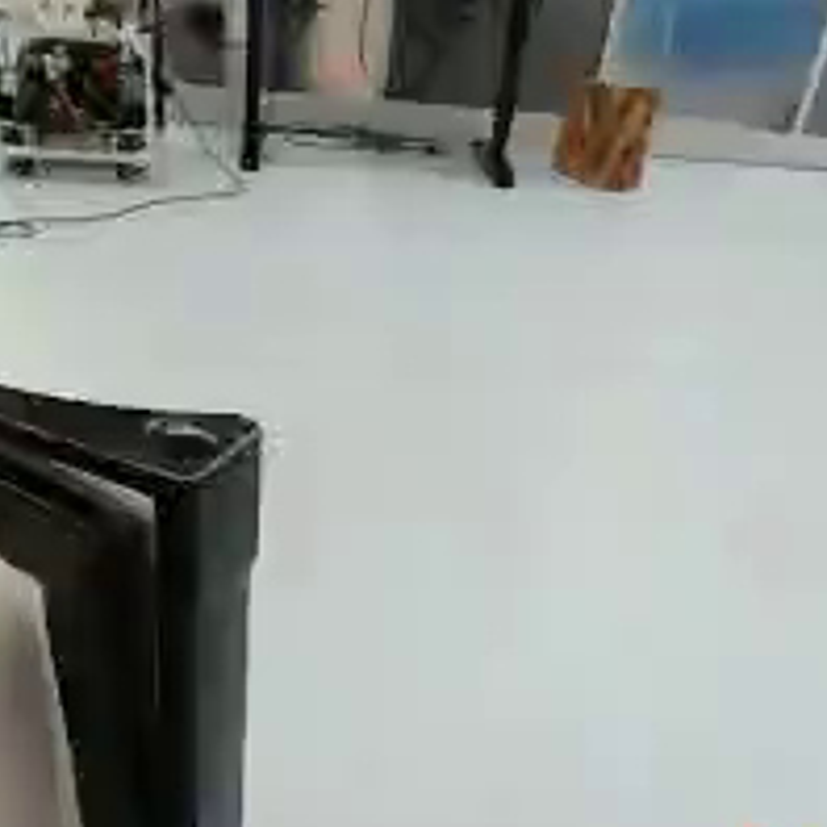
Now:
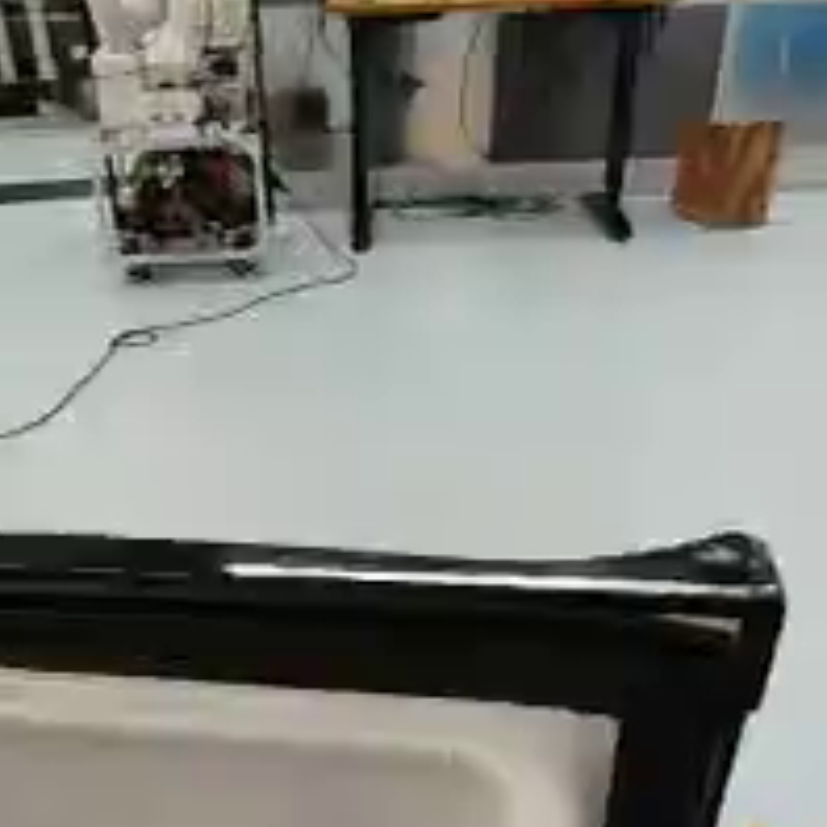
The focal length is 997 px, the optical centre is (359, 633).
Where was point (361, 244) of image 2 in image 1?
[250, 164]
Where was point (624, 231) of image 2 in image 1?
[506, 180]
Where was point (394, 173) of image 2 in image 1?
[289, 98]
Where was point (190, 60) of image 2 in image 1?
out of view
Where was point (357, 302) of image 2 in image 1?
[239, 220]
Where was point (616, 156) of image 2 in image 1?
[504, 106]
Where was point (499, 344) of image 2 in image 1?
[374, 271]
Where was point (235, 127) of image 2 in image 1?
[128, 26]
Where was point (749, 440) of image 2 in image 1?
[595, 378]
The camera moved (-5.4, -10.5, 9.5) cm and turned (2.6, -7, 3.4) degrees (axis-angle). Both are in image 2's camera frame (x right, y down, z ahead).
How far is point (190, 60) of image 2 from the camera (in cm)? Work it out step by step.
Match in image 1: out of view, so can't triangulate
Depth: about 278.8 cm
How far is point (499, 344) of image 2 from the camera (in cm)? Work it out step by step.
Match in image 1: (374, 271)
Lens distortion: small
Without the rotation = (374, 271) rotated by (-2.6, 7, -3.4) degrees = (475, 315)
Disparity in y = 315 - 344 = -29 px
Pixels from centre = 315 - 633 = -318 px
Depth = (focal length * move down - pixels from centre * move ahead) / disparity = (997 * (-10.5) - (-318) * 9.5) / (-29) = (-10468.5 - (-3021)) / (-29) = -7447.5 / (-29) = 256.8 cm
